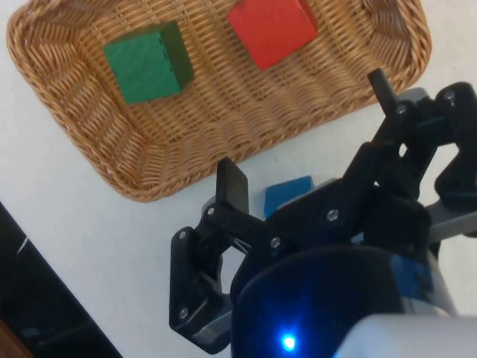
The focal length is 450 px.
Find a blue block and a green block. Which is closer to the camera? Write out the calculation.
Blue block: pixel (279, 194), depth: about 45.8 cm
Green block: pixel (150, 61), depth: about 35.4 cm
Compare the depths: 35.4 < 45.8
Closer: green block
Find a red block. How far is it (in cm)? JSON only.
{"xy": [272, 27], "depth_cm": 32.6}
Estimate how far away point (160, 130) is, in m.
0.45
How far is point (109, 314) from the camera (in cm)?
61.2
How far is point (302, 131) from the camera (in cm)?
37.5
